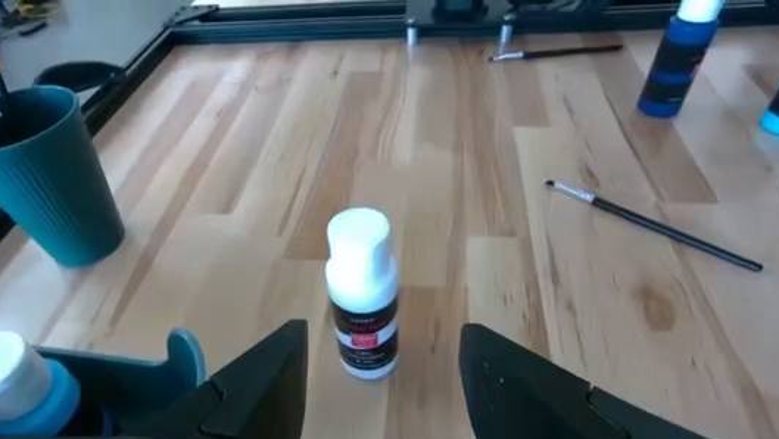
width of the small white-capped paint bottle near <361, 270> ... 3 cm
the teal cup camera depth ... 29 cm
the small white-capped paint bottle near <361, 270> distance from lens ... 21 cm
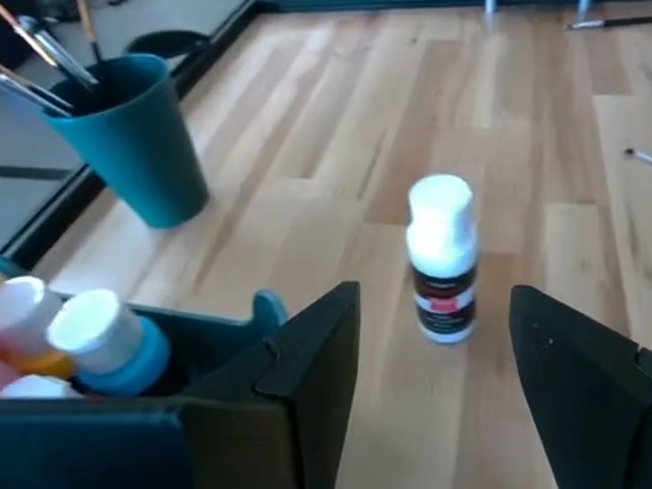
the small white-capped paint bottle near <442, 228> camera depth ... 20 cm
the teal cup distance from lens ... 29 cm
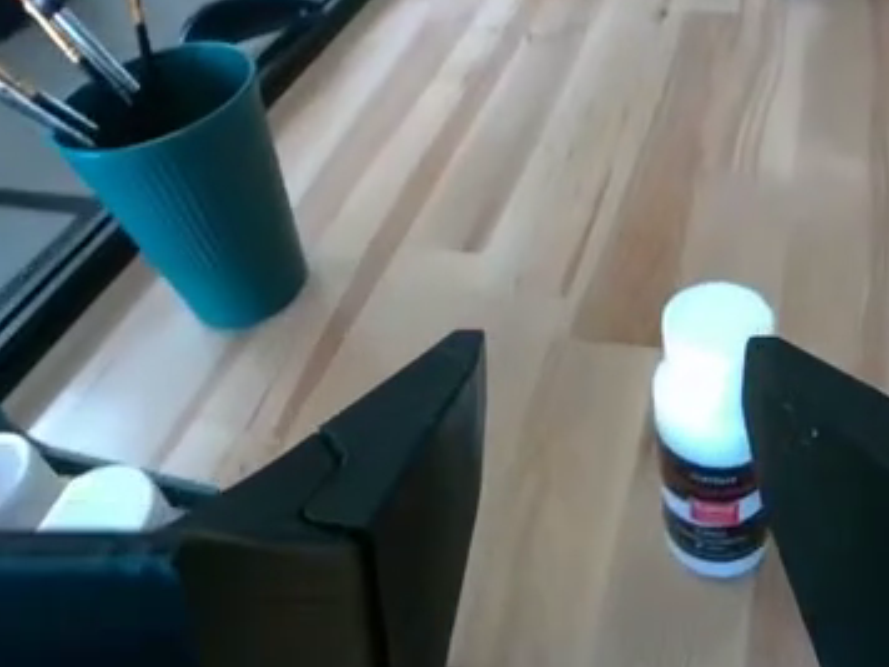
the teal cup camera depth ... 30 cm
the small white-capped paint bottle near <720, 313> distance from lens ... 20 cm
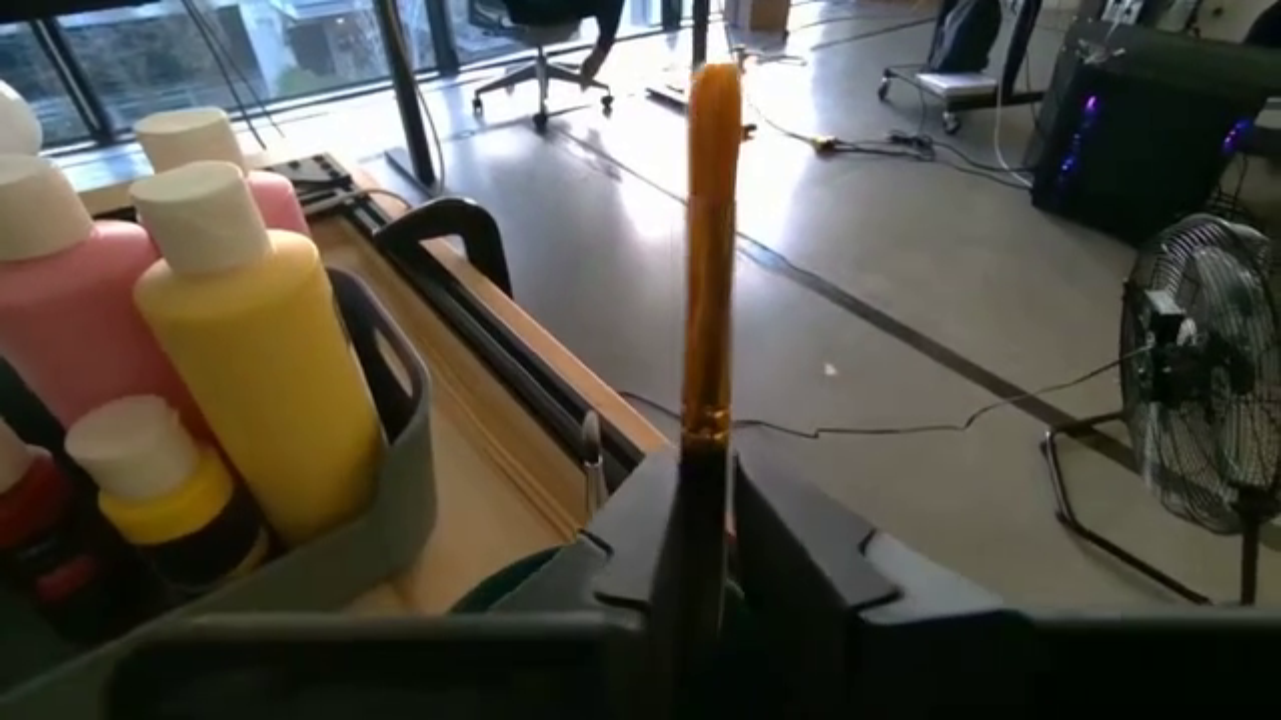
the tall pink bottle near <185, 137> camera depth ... 21 cm
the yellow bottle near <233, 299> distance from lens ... 18 cm
